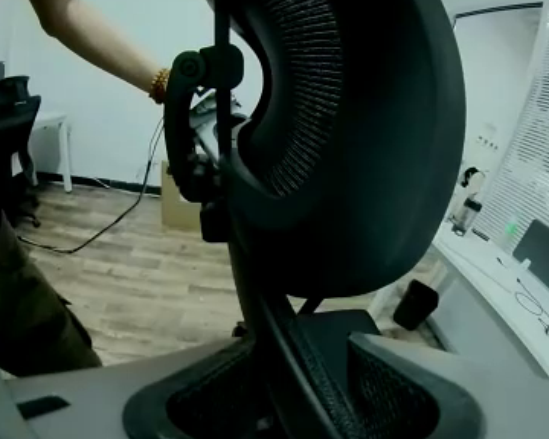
**Question:** I'm wondering how far the spot at <252, 83> is from the spot at <110, 293>.
1) 3.0 ft
2) 6.1 ft
**Answer:** 2) 6.1 ft

**Question:** I want the depth gap: how far behind the spot at <113, 272> is the spot at <151, 198>?
1) 2.7 ft
2) 5.3 ft
3) 1.3 ft
**Answer:** 1) 2.7 ft

**Question:** Give the depth of the spot at <252, 83> relative to the camera.
1) 3.9 ft
2) 5.9 ft
**Answer:** 2) 5.9 ft

